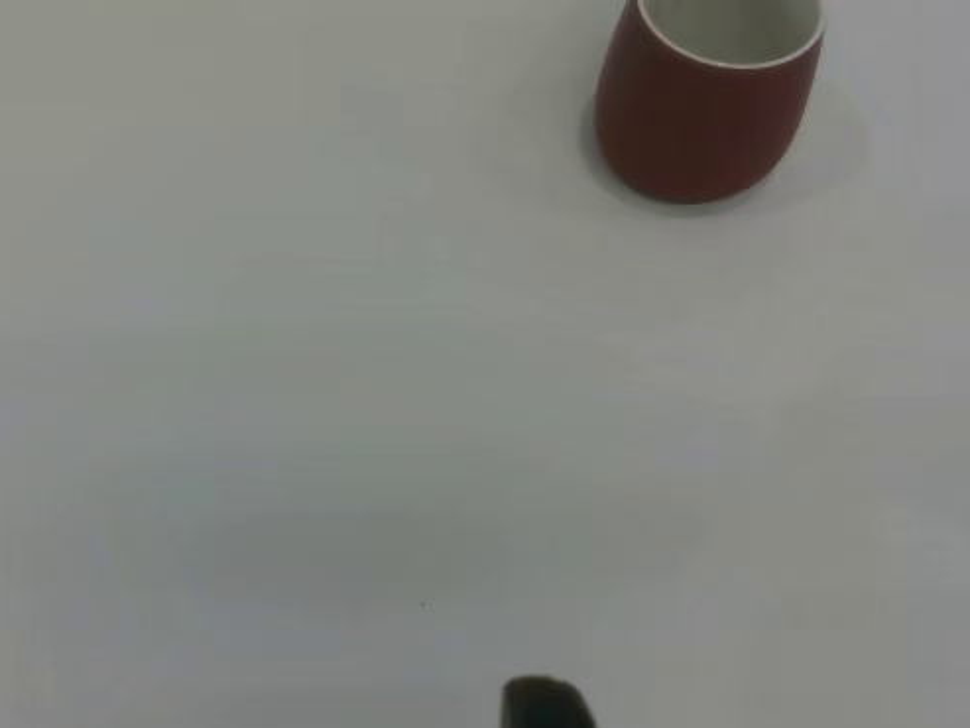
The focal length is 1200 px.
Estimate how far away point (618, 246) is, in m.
0.56
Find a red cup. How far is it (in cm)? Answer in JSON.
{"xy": [705, 83], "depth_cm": 49.5}
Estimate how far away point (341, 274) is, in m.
0.55
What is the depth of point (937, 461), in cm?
51.2
